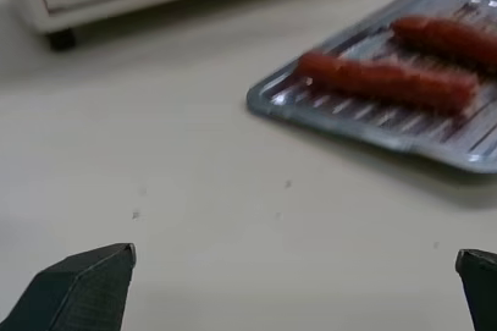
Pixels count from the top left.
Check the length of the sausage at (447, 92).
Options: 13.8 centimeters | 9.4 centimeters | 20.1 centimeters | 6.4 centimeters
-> 9.4 centimeters
